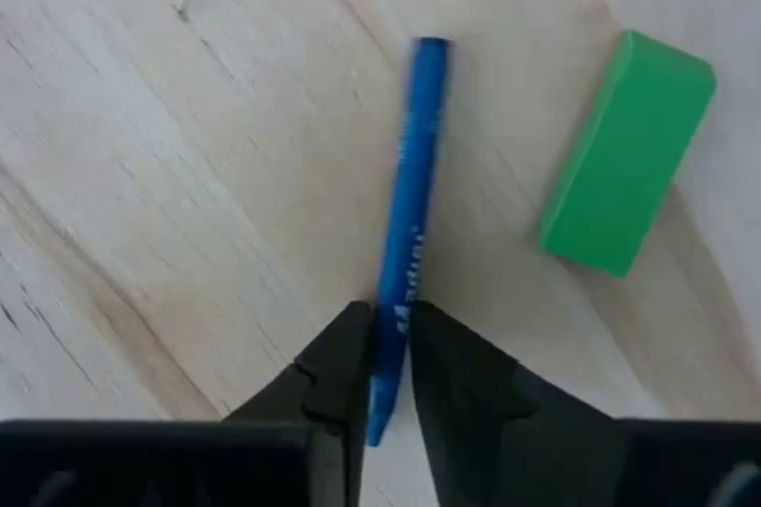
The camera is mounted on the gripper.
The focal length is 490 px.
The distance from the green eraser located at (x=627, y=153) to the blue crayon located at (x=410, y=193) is 0.044 m.
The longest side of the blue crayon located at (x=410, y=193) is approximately 0.084 m.
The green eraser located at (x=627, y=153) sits 0.096 m from the camera.
